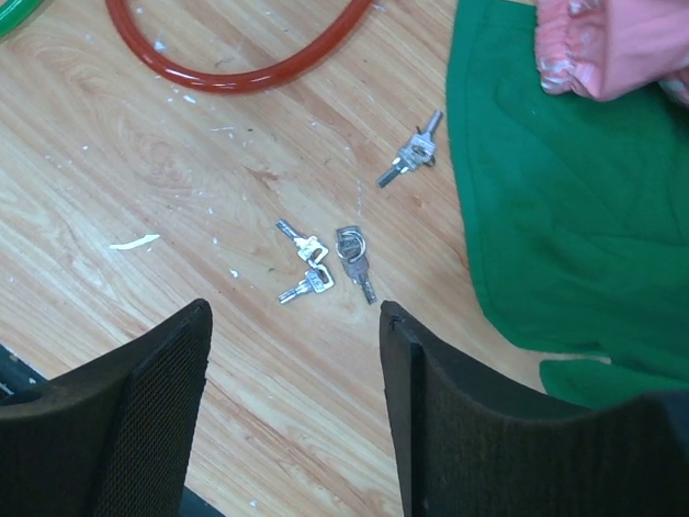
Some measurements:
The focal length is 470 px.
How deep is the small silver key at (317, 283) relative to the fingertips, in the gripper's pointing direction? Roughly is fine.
Around 0.12 meters.
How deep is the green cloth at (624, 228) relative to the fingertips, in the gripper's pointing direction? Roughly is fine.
Around 0.16 meters.
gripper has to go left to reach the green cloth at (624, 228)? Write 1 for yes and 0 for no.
0
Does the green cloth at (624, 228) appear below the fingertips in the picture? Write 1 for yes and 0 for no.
0.
